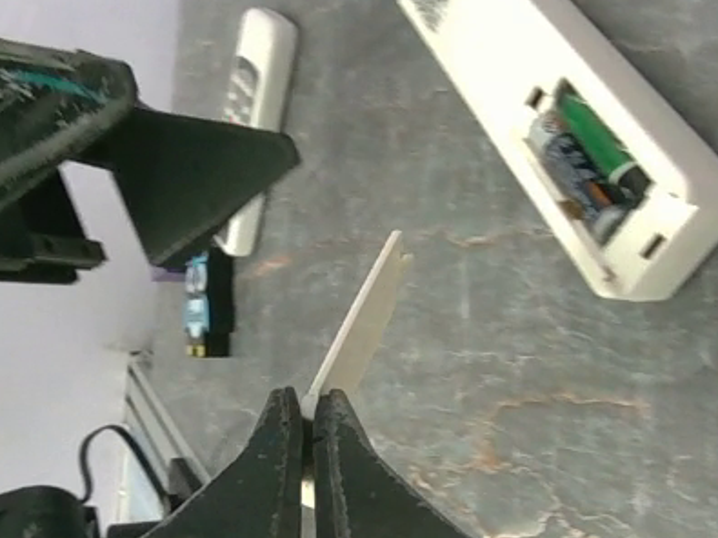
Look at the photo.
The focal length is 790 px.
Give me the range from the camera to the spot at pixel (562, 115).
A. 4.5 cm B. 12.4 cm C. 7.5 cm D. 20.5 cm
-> D
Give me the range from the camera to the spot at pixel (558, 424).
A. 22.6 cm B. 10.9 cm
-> A
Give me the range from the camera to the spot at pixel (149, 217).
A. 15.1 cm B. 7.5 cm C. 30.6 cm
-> C
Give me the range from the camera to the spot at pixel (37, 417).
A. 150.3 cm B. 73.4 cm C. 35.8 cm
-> B
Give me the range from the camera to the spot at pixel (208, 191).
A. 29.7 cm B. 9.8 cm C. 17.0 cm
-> A
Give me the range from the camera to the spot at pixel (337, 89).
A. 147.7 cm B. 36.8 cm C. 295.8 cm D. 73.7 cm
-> B
